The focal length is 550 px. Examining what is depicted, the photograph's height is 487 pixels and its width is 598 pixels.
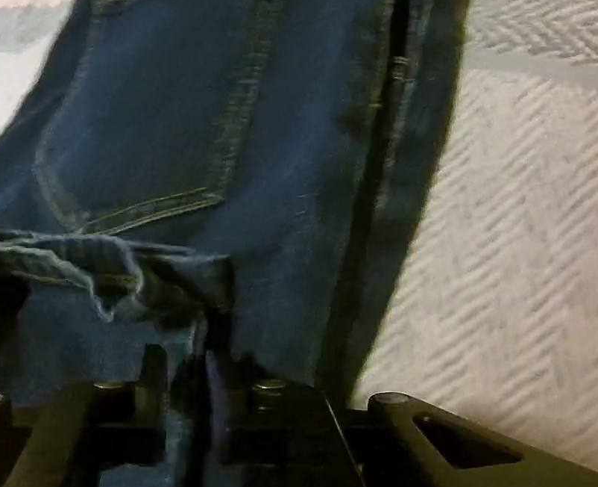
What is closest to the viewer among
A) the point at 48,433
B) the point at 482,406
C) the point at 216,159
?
the point at 48,433

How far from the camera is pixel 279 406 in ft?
0.32

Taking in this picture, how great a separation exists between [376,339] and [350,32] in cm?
10.6

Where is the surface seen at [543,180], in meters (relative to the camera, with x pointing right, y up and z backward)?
(0.076, 0.018, -0.158)

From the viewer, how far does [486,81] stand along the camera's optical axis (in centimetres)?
17.7

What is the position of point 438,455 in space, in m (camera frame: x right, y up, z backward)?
(0.021, -0.030, -0.075)

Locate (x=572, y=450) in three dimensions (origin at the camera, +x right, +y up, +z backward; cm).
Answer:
(7.7, -5.5, -13.2)

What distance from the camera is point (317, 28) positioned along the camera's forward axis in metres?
0.20

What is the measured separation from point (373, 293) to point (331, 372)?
0.03m

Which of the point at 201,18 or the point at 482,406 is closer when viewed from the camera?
the point at 482,406

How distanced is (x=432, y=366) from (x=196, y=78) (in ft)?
0.48

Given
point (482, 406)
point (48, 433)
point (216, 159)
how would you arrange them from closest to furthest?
point (48, 433) < point (482, 406) < point (216, 159)

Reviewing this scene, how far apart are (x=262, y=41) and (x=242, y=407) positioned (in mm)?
161

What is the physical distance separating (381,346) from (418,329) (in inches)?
0.51

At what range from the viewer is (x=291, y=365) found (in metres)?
0.17

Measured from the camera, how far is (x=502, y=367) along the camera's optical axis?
149mm

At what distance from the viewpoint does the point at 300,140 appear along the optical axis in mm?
186

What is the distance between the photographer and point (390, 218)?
17.8 centimetres

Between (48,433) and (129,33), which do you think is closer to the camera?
(48,433)

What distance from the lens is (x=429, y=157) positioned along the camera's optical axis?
0.589 ft

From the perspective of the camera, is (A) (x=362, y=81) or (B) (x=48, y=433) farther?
(A) (x=362, y=81)

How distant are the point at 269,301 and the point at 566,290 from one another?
0.09 m

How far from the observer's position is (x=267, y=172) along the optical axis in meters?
0.19
